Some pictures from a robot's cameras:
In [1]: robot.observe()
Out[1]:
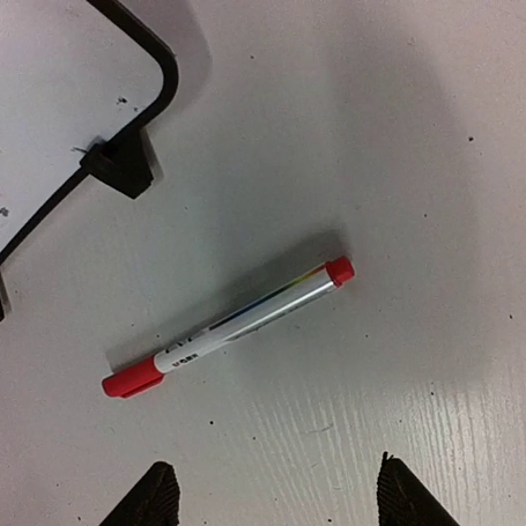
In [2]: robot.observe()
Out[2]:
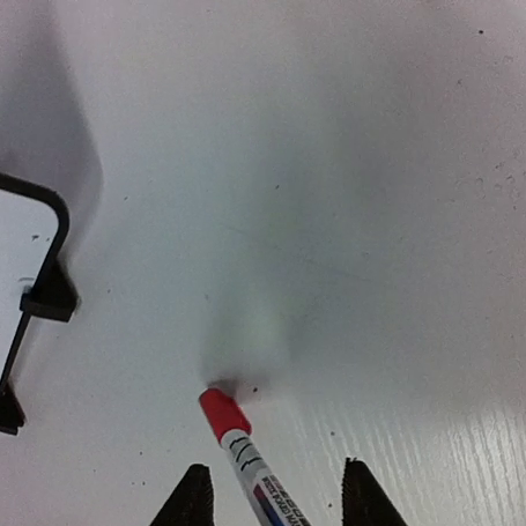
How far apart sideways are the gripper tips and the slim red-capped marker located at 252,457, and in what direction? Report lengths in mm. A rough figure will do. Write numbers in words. left eleven millimetres
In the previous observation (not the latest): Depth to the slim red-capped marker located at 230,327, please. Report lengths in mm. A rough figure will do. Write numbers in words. one hundred seventy-one millimetres
